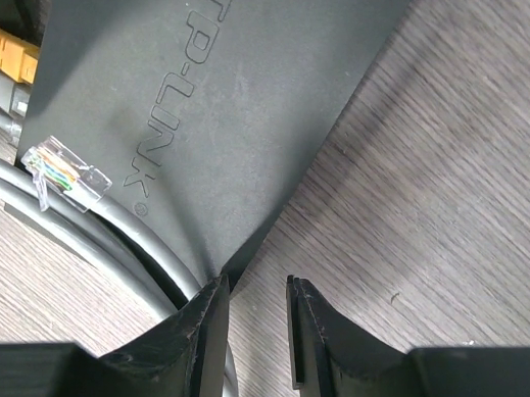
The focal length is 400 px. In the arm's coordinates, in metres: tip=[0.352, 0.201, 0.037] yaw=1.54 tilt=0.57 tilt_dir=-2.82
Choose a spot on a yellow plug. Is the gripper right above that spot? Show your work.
Yellow plug: pixel (13, 55)
Spot straight below the gripper: (274, 260)
Offset right in the image: about -0.095 m
Offset up in the image: about 0.081 m
Image right, in the arm's axes = (cos(yaw), sin(yaw)) = (cos(1.54), sin(1.54)) = (0.031, 1.000)
Image up, in the arm's axes = (-sin(yaw), cos(yaw)) = (-1.000, 0.031)
Move = offset right * image right + offset up * image up = -0.095 * (0.031, 1.000) + 0.081 * (-1.000, 0.031) = (-0.084, -0.092) m
Goal = tip + move = (0.352, 0.201) + (-0.084, -0.092) = (0.268, 0.109) m
Distance to move = sqrt((-0.084)^2 + (-0.092)^2) = 0.125 m
Lined up (within 0.02 m)? 0.125 >= 0.02, so no
